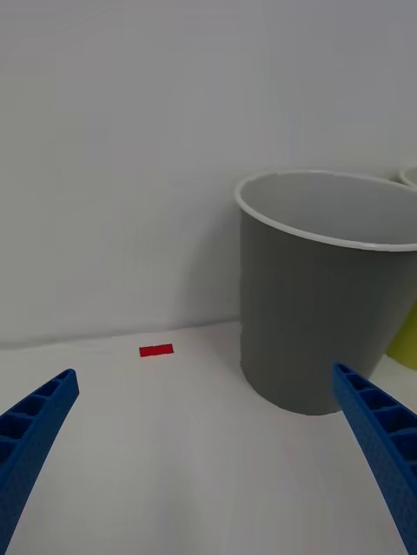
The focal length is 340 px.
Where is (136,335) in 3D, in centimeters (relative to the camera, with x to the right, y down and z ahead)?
(-10.3, 8.2, 50.0)

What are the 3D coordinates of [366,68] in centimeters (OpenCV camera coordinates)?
(17.7, -23.6, 37.7)

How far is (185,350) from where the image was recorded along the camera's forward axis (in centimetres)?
47.5

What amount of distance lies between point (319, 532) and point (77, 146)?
1.398ft

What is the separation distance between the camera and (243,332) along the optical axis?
0.40 meters

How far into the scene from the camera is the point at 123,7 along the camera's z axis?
0.30 meters

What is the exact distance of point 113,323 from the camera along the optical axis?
1.590 ft

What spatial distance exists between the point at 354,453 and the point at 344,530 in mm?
78

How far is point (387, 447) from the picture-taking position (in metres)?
0.09

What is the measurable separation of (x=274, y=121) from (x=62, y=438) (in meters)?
0.41

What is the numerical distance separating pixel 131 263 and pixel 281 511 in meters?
0.31

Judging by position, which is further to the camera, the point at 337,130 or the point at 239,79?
the point at 337,130

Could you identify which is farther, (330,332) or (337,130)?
(337,130)

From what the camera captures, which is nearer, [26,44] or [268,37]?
[26,44]

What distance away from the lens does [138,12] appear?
30.3 cm

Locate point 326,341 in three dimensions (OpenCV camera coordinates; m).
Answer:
(0.112, 0.058, 0.320)

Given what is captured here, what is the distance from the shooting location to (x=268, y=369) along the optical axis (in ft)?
1.24

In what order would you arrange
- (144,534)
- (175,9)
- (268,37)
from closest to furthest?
(144,534)
(175,9)
(268,37)

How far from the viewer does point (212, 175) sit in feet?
1.31

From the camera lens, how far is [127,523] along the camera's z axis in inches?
11.39

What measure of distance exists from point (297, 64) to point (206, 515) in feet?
1.47

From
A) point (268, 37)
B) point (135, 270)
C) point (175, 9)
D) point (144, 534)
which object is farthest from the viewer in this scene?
point (135, 270)

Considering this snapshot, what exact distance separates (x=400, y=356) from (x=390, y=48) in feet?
1.23
